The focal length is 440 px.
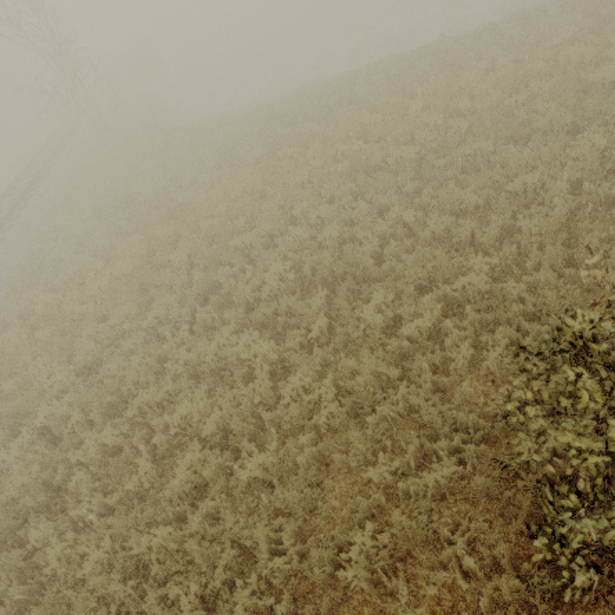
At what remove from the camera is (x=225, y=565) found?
571cm

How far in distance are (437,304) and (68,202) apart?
16.5 meters

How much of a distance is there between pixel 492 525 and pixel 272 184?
1013 centimetres

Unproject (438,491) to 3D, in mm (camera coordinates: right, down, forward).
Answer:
(1537, 2099, 5247)

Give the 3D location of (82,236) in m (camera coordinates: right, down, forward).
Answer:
(-6.83, -2.26, 14.04)

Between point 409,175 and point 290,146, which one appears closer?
point 409,175

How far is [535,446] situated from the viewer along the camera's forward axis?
3.58m

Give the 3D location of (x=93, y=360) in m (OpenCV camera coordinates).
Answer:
(-4.43, 1.06, 9.84)

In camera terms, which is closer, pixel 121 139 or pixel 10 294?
pixel 10 294

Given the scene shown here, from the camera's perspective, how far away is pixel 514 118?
9.67 meters

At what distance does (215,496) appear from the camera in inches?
252

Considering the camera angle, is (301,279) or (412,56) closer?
(301,279)

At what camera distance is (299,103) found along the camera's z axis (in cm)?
1594

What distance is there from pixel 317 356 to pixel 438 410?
7.99 feet

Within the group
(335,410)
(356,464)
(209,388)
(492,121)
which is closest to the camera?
(356,464)

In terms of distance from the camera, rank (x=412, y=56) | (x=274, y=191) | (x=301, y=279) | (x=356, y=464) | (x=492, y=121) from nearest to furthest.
1. (x=356, y=464)
2. (x=301, y=279)
3. (x=492, y=121)
4. (x=274, y=191)
5. (x=412, y=56)

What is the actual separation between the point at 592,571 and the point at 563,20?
1453 cm

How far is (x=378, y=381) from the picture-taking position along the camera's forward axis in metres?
6.38

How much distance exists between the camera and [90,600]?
5.83 m

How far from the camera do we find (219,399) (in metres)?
7.50

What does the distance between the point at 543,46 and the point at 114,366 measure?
13776 millimetres

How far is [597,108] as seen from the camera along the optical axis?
8.07 meters

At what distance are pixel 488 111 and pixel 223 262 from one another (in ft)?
23.8
